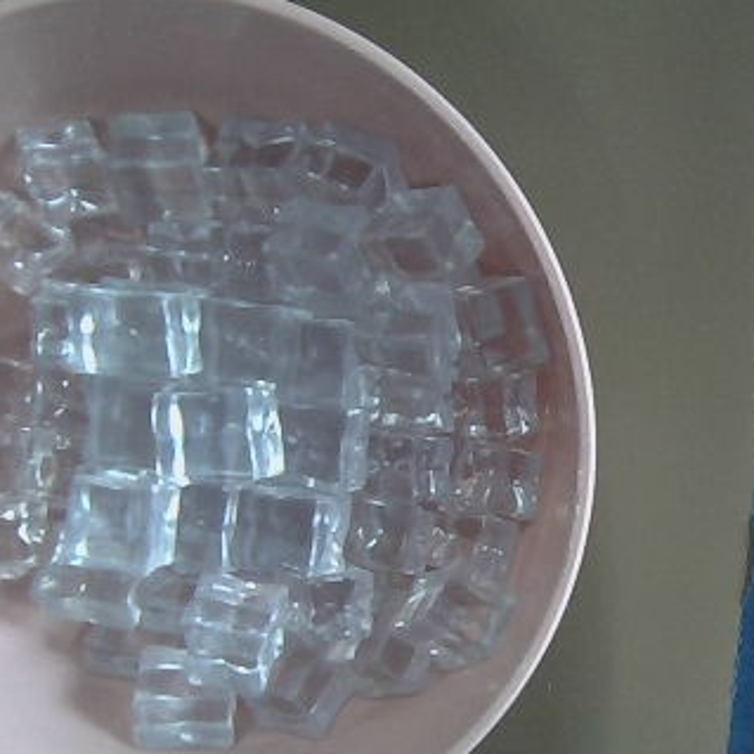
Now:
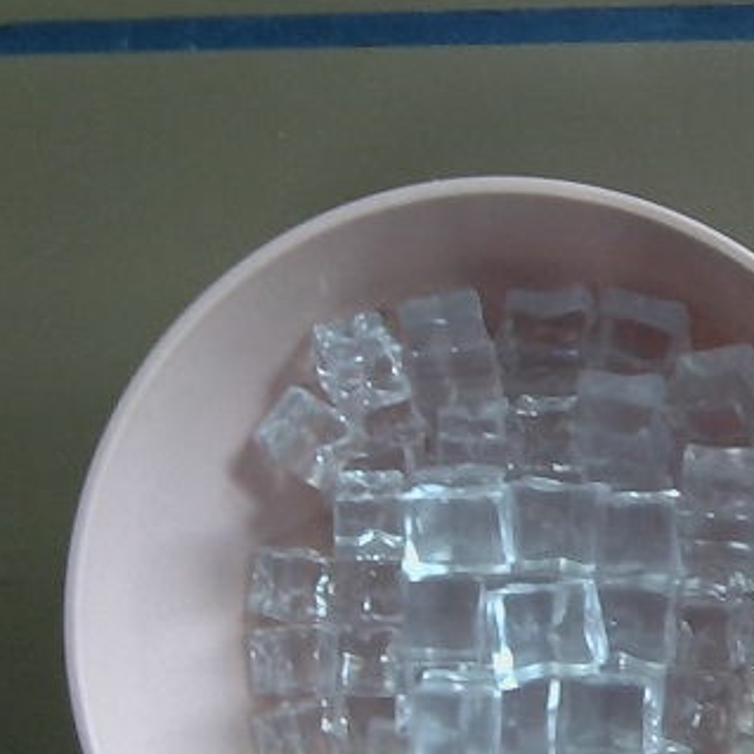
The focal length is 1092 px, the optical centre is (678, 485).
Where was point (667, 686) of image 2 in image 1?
[354, 512]
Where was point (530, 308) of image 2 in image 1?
[248, 136]
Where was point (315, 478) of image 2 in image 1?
[22, 286]
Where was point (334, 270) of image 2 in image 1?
[25, 63]
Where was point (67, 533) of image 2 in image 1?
out of view
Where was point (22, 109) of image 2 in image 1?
out of view
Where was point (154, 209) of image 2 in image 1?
out of view
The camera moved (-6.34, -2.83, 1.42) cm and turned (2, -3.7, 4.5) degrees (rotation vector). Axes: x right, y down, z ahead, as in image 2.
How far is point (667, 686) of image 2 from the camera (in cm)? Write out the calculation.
Match in image 1: (354, 512)
Lens distortion: small
Without the rotation = (354, 512) rotated by (-2, 3.7, -4.5) degrees = (433, 572)
Parallax in x = 433 − 667 = -234 px
Pixels from centre = 433 − 678 = -245 px
Depth = (focal length × move right − pixels from centre × move ahead) / parallax = (1092 × (-6.34) − (-245) × 1.42) / (-234) = (-6923.28 − (-347.9)) / (-234) = -6575.38 / (-234) = 28.1 cm
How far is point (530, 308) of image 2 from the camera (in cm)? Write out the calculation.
Match in image 1: (248, 136)
Lens distortion: small
Without the rotation = (248, 136) rotated by (-2, 3.7, -4.5) degrees = (308, 216)
Parallax in x = 308 − 530 = -222 px
Pixels from centre = 308 − 678 = -370 px
Depth = (focal length × move right − pixels from centre × move ahead) / parallax = (1092 × (-6.34) − (-370) × 1.42) / (-222) = (-6923.28 − (-525.4)) / (-222) = -6397.88 / (-222) = 28.8 cm
